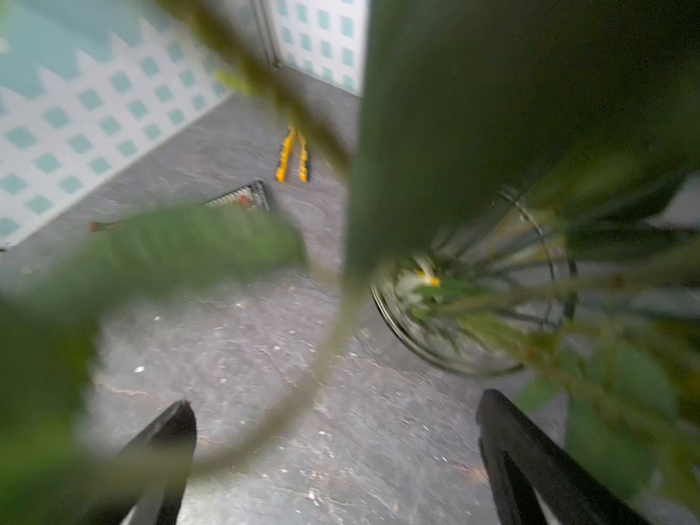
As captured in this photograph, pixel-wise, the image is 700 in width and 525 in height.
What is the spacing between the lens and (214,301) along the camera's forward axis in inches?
15.09

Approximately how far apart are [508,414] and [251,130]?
0.599 metres

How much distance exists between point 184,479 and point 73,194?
698 mm

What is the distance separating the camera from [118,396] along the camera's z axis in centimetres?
32.9

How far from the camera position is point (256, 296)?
0.385m

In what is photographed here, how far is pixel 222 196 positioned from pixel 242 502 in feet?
1.230

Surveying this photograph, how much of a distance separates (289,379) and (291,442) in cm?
5.8

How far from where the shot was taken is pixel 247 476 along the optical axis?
28.9cm

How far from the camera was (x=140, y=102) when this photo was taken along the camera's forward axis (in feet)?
1.834

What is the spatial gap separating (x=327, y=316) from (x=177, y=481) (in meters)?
0.279

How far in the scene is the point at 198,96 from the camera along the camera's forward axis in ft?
2.094

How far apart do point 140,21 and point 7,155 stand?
31.0 cm

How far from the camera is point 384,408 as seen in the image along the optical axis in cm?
31.5

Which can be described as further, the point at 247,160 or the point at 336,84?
the point at 336,84

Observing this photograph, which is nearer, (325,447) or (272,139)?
(325,447)

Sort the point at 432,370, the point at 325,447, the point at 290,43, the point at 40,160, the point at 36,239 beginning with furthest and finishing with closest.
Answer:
the point at 290,43, the point at 40,160, the point at 36,239, the point at 432,370, the point at 325,447

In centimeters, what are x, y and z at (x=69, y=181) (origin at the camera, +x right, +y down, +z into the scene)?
(-54.1, -14.5, 53.1)

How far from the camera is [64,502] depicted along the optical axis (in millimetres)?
61

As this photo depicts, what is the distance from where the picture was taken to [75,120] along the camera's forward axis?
19.48 inches

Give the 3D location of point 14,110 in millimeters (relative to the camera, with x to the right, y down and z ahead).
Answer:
(-535, -226, 431)

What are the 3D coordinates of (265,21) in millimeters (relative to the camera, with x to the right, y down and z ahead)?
(-193, -509, 647)

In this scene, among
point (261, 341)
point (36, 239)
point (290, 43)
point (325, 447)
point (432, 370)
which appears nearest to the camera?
point (325, 447)

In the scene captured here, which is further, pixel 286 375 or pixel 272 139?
pixel 272 139
